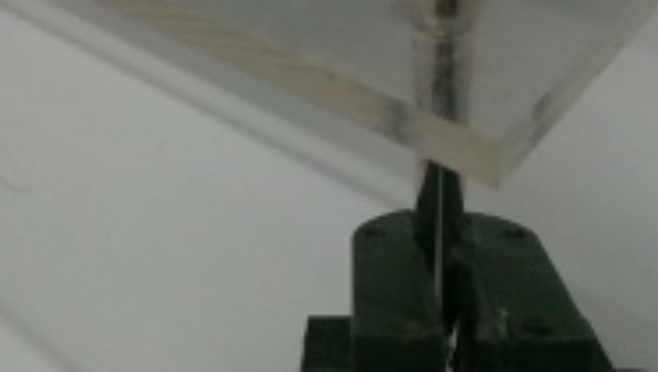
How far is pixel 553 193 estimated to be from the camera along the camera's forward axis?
137mm

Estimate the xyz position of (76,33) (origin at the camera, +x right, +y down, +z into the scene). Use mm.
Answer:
(-62, -37, 194)

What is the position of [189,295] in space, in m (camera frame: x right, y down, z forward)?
(-0.025, 0.020, 0.142)

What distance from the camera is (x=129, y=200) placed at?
158 mm

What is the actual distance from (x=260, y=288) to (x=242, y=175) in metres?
0.027

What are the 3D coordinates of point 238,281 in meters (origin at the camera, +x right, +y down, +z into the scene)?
(-0.016, 0.018, 0.141)

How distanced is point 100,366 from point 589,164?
0.095 m

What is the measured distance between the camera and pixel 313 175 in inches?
5.96

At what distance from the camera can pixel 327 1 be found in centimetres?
16.9

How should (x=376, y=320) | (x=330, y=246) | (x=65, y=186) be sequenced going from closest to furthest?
(x=376, y=320), (x=330, y=246), (x=65, y=186)

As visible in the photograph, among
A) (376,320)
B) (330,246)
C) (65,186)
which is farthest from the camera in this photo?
(65,186)

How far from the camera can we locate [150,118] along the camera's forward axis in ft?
0.562

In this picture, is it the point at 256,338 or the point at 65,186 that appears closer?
the point at 256,338

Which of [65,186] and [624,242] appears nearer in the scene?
[624,242]

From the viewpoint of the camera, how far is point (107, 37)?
19.1cm

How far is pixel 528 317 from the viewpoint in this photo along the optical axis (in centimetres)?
7.0

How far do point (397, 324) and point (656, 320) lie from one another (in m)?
0.067

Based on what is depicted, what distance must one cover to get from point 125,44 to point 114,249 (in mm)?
58

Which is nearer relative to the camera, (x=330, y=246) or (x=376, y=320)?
(x=376, y=320)

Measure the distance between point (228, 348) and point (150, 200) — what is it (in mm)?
39

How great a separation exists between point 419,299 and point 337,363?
0.011 meters

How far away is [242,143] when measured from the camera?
0.160 m

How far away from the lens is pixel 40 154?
172mm
